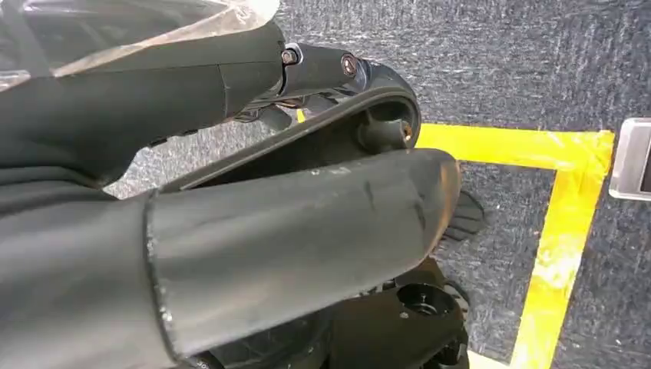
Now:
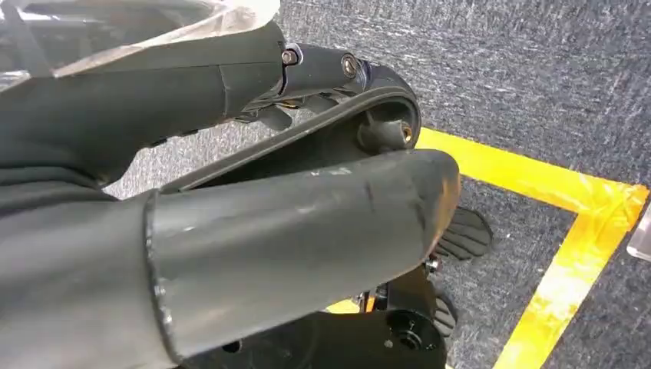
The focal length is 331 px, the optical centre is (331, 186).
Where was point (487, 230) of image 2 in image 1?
[477, 206]
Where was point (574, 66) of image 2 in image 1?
[518, 35]
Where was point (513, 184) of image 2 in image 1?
[490, 156]
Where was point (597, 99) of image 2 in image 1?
[546, 61]
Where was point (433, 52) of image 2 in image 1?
[388, 51]
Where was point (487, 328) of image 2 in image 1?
[500, 303]
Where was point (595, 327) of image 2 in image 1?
[600, 275]
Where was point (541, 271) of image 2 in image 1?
[537, 234]
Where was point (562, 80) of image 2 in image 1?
[510, 50]
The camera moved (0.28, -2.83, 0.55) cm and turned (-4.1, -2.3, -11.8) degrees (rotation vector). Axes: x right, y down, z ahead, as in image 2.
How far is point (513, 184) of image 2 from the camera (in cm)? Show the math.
Same point in image 1: (490, 156)
Lens distortion: small
Corrected for the turn = (490, 156) rotated by (4.1, 2.3, 11.8) degrees = (513, 167)
Parallax in y = 167 - 184 = -17 px
Pixels from centre = 167 - 186 = -19 px
Depth = (focal length × move down - pixels from centre × move ahead) / parallax = (331 × (-2.83) - (-19) × 0.55) / (-17) = (-936.73 - (-10.45)) / (-17) = -926.28 / (-17) = 54.5 cm
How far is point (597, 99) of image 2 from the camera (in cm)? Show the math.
Same point in image 1: (546, 61)
Lens distortion: small
Corrected for the turn = (546, 61) rotated by (4.1, 2.3, 11.8) degrees = (596, 80)
Parallax in y = 80 - 99 = -19 px
Pixels from centre = 80 - 186 = -106 px
Depth = (focal length × move down - pixels from centre × move ahead) / parallax = (331 × (-2.83) - (-106) × 0.55) / (-19) = (-936.73 - (-58.3)) / (-19) = -878.43 / (-19) = 46.2 cm
